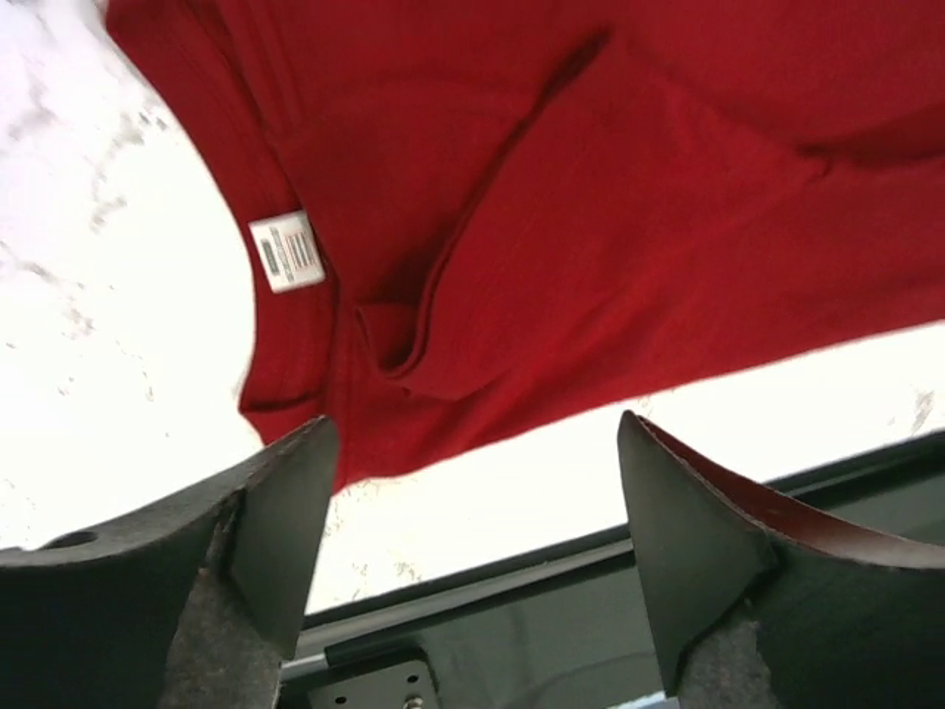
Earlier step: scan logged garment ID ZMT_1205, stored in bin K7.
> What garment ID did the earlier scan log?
The scan logged garment ID ZMT_1205.
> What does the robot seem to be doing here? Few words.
Handling or folding a red garment
> Would a ruler show the white label at pixel x=290, y=251 as wider than 33mm?
no
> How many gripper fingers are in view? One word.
Two
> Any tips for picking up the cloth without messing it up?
Pinch an edge gently, lift slowly
